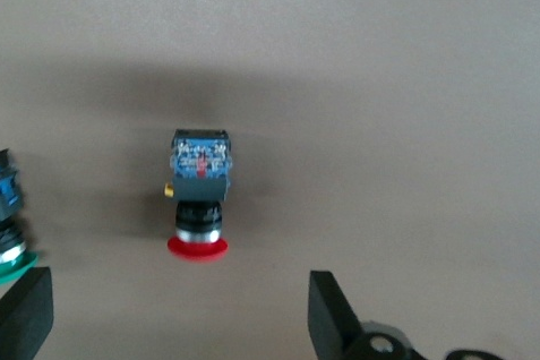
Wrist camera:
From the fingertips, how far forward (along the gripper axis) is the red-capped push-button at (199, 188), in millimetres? 98mm
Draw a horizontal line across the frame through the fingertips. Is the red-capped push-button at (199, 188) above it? yes
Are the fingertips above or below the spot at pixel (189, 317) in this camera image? above
